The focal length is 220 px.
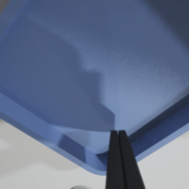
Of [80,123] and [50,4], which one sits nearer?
[50,4]

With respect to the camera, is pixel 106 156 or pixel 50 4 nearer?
pixel 50 4

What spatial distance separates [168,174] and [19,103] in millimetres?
139

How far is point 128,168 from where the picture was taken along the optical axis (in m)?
0.12

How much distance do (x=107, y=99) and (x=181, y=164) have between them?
3.67 inches

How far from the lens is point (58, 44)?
0.13 meters

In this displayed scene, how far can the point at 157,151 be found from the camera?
7.02 inches

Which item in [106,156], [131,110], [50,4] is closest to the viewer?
[50,4]

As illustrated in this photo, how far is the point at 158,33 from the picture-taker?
0.402 feet

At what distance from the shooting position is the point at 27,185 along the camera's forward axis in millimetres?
210

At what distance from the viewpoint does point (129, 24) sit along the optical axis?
0.12 meters

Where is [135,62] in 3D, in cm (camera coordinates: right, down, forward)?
(2.5, -1.9, 13.3)

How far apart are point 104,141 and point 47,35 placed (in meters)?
0.09

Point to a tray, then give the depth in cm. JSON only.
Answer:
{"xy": [101, 72], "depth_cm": 13.7}

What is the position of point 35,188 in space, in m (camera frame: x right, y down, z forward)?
(-0.056, 0.090, 0.212)

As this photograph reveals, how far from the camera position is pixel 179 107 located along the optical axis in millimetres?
150

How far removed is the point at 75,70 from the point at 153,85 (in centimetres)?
5.1

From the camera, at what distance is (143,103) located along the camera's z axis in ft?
0.49
